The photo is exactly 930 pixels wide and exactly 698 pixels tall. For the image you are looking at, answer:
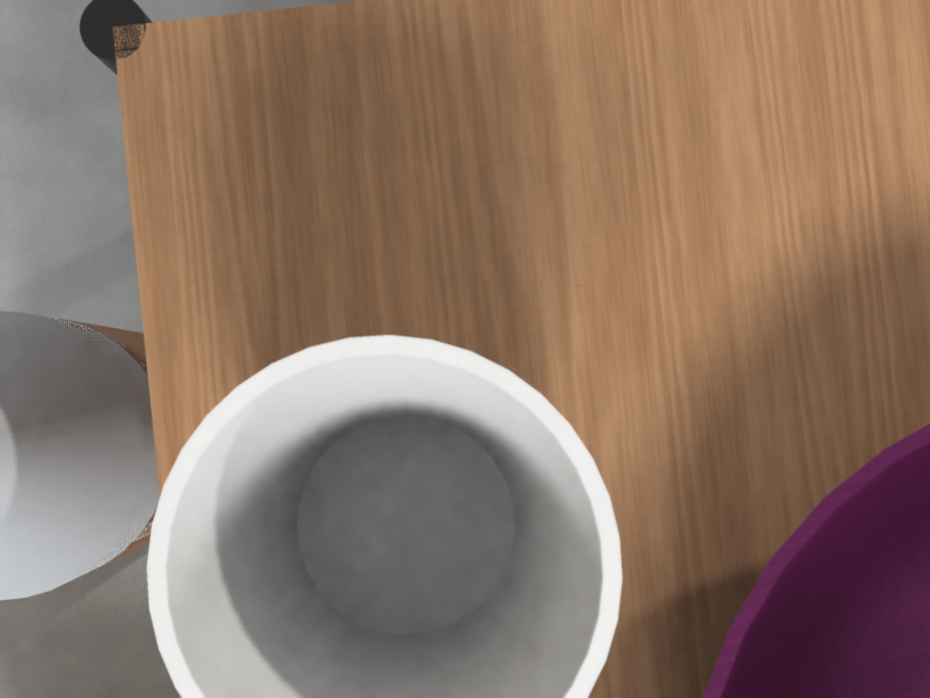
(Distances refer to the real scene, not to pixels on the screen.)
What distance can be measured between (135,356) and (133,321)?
0.150 metres

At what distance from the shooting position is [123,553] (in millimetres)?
453

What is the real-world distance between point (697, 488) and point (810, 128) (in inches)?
3.24

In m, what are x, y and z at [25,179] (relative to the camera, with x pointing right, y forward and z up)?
(-0.169, 0.595, 0.065)

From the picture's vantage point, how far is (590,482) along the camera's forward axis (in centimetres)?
24.6

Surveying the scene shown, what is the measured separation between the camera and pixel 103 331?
1.494ft

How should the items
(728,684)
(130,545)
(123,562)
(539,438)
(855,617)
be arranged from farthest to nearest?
(123,562)
(130,545)
(855,617)
(728,684)
(539,438)

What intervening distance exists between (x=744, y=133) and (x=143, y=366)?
19.6cm

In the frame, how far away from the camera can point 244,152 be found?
33.8 centimetres

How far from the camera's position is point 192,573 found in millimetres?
259

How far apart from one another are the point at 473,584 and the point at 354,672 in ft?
0.133

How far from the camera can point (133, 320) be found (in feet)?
1.949

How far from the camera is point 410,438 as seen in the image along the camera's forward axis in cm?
33.2

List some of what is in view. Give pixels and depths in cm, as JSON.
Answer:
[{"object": "cup", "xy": [384, 535], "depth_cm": 33.2}]

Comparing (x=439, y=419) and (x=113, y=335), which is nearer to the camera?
(x=439, y=419)

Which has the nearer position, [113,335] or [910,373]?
[910,373]

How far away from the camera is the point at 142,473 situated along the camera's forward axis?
40.7cm

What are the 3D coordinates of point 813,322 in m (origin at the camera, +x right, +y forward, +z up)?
(0.076, 0.337, 0.006)
